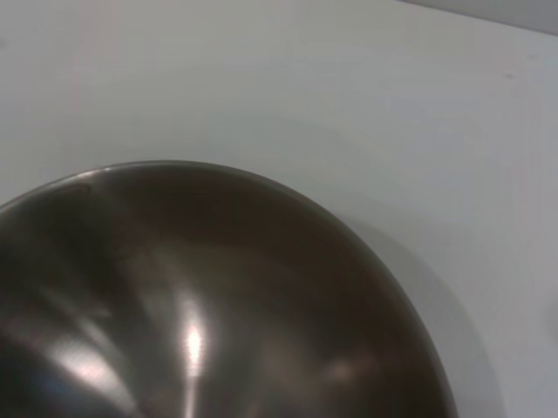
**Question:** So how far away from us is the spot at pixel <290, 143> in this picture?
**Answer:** approx. 32.7cm

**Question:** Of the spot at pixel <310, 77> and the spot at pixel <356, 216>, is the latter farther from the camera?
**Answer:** no

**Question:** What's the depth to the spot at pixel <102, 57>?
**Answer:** approx. 37.3cm

